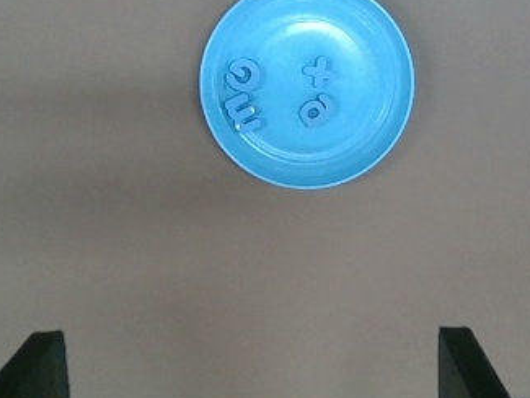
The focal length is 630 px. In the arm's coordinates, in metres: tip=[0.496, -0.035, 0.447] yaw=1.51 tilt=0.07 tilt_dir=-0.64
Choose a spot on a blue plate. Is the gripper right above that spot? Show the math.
Blue plate: at (307, 70)
Going straight down, the gripper lands at: (296, 90)
Error right in the picture ≈ 0.011 m
Error up in the picture ≈ 0.018 m
Picture right, in the arm's axes = (cos(yaw), sin(yaw)) = (cos(1.51), sin(1.51)) = (0.061, 0.998)
Picture up, in the arm's axes = (-sin(yaw), cos(yaw)) = (-0.998, 0.061)
Move = error right × picture right + error up × picture up = 0.011 × (0.061, 0.998) + 0.018 × (-0.998, 0.061) = (-0.017, 0.012) m
New position = tip + move = (0.496, -0.035) + (-0.017, 0.012) = (0.479, -0.023) m
Distance to move = √((-0.017)² + 0.012²) = 0.021 m
Lined up (within 0.02 m)? 0.021 ≥ 0.02, so no
